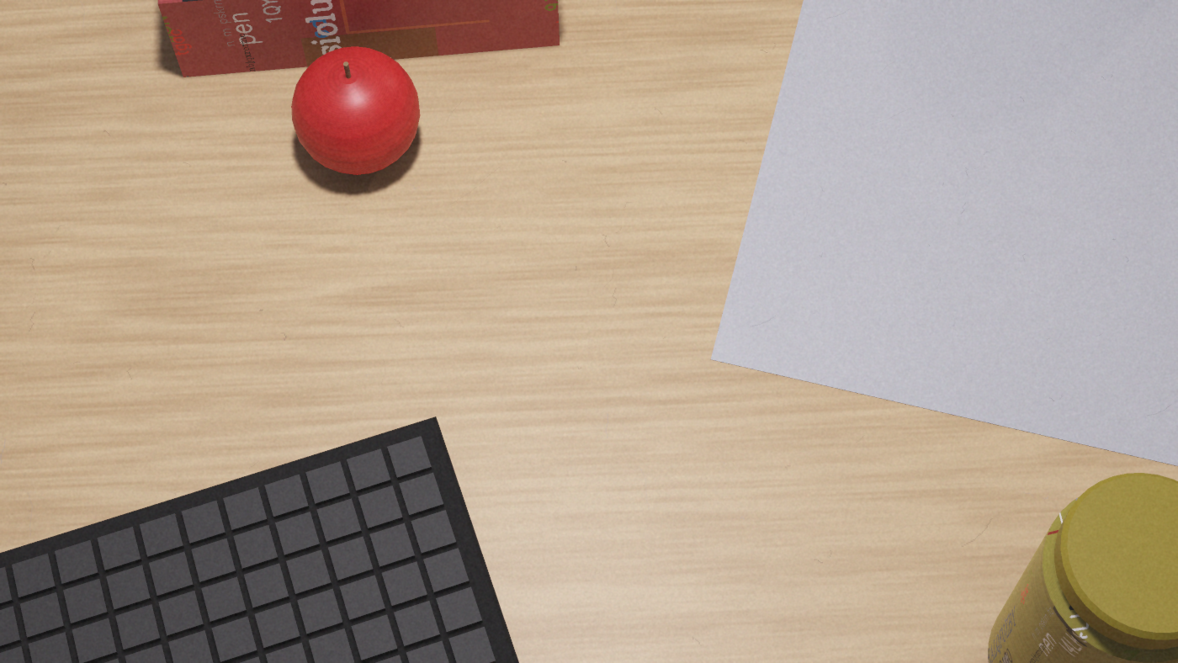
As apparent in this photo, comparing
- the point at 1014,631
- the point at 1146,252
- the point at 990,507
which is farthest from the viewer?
the point at 1146,252

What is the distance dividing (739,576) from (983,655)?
0.11 metres

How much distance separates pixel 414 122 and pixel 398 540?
211mm

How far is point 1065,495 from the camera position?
2.715 feet

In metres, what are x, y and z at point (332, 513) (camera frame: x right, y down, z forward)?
(-0.114, 0.081, 0.808)

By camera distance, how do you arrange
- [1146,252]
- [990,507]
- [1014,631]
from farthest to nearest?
1. [1146,252]
2. [990,507]
3. [1014,631]

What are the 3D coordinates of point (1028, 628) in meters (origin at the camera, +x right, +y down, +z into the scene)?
(0.173, 0.117, 0.716)

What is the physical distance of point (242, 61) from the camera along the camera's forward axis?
0.93m

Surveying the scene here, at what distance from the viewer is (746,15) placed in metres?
0.95

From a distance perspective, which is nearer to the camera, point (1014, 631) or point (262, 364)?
point (1014, 631)

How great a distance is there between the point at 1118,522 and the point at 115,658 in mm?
419

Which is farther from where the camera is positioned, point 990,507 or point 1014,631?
point 990,507

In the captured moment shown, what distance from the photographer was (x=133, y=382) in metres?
0.86

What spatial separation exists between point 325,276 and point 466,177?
0.09 m

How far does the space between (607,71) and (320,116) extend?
0.16 m

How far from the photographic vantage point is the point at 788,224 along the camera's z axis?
35.21 inches

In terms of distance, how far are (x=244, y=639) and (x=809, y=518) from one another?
0.838ft

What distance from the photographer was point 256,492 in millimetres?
813

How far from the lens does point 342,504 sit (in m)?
0.81

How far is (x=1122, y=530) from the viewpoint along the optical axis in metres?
0.67

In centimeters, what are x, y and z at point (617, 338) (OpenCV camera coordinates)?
(1.3, 0.3, 86.7)

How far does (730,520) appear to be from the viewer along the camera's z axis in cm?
82.3
